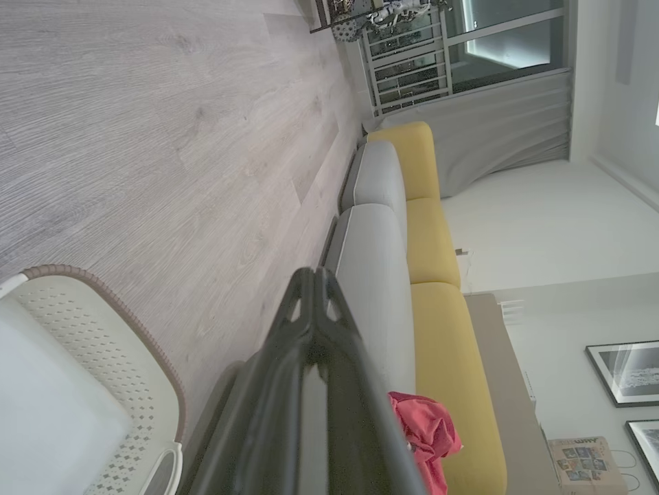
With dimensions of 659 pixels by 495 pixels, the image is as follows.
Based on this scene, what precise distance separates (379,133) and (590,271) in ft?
6.537

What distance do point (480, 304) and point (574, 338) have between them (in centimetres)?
70.1

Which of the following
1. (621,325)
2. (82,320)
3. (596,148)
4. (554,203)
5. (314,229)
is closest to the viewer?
(82,320)

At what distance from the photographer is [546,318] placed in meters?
2.479

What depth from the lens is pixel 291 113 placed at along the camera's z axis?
1501 mm

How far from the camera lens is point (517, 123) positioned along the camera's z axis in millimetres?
3488

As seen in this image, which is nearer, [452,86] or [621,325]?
[621,325]

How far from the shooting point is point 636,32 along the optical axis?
2.754m

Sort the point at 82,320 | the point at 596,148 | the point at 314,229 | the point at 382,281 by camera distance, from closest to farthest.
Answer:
1. the point at 82,320
2. the point at 382,281
3. the point at 314,229
4. the point at 596,148

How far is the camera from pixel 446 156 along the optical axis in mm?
3671

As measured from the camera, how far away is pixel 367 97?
3.688m

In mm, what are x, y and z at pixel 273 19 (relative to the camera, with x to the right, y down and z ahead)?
(-252, -1024, 1451)

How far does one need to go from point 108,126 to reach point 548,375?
257.4cm

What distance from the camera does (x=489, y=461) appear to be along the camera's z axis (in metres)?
1.237

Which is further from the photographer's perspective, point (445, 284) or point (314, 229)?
point (445, 284)

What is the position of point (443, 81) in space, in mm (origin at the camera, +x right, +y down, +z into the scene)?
(1264, -1846, 3665)

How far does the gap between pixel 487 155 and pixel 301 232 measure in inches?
119.05

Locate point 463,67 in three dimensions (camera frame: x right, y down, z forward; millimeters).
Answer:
(1463, -1974, 3594)

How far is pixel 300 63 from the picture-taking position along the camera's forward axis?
1758mm

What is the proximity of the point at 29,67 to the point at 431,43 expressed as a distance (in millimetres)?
3896

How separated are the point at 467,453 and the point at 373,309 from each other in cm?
66.2

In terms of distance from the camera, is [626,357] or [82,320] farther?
[626,357]

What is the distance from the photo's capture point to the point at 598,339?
2244 millimetres
